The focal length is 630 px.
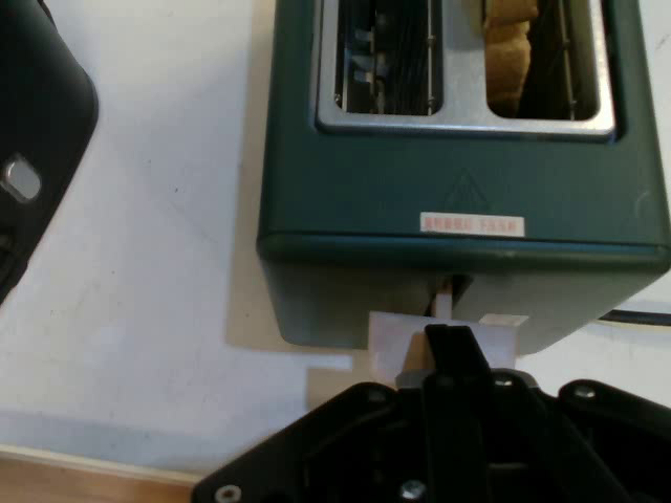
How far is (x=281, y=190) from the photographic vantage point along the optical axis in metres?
0.19

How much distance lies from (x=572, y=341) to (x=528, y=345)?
2.23 inches

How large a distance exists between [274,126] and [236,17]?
0.23m

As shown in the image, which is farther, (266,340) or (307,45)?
(266,340)

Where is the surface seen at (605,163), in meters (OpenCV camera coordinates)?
(0.081, -0.026, 0.191)

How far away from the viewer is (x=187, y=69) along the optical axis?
38.8 centimetres

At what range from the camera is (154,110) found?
37.8 centimetres

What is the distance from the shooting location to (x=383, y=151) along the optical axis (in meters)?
0.19

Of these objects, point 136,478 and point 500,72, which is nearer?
point 500,72

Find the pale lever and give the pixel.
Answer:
(417, 331)

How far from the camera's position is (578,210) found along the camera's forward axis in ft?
0.61

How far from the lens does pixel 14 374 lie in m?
0.33

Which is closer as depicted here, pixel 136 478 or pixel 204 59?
pixel 136 478

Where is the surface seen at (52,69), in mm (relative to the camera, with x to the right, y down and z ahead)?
(-142, -91, 322)

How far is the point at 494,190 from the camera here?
7.39 inches

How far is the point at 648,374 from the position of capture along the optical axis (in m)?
0.33

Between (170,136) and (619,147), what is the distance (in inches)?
10.17
